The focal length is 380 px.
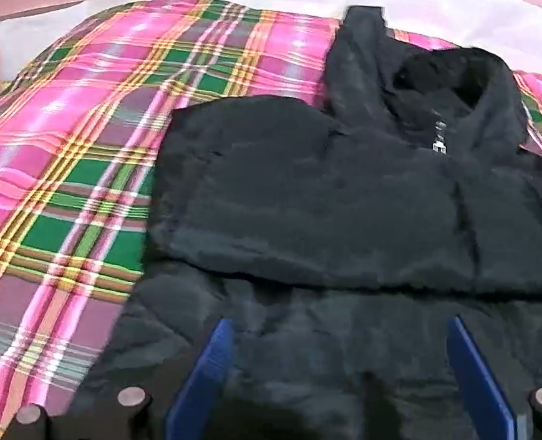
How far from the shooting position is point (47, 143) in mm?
337

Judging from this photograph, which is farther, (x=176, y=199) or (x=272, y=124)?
(x=272, y=124)

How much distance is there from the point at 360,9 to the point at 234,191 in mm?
331

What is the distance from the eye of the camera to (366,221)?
0.236m

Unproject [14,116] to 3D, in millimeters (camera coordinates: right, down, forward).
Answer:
(-313, -120, 374)

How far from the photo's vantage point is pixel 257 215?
0.762ft

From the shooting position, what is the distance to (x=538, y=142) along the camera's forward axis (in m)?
0.493

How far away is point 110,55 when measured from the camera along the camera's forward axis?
1.621ft

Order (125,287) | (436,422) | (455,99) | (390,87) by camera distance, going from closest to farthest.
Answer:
1. (436,422)
2. (125,287)
3. (390,87)
4. (455,99)

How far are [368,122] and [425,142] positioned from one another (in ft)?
0.202

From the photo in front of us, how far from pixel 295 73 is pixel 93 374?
468 millimetres

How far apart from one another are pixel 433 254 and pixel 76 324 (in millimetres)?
226

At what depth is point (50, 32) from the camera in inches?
31.22

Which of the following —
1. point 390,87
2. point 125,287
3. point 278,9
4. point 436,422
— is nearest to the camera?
point 436,422

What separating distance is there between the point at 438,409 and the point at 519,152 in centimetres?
33.2

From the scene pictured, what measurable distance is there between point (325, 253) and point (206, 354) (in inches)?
5.34

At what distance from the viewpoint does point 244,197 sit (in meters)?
0.241

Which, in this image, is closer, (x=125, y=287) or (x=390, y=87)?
(x=125, y=287)

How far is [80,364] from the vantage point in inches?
7.49

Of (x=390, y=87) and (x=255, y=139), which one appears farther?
(x=390, y=87)

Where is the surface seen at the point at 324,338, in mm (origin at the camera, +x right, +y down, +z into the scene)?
(26, 61, 189)

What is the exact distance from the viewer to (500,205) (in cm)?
25.9

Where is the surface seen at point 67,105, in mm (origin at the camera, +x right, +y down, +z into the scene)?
(-244, -131, 392)
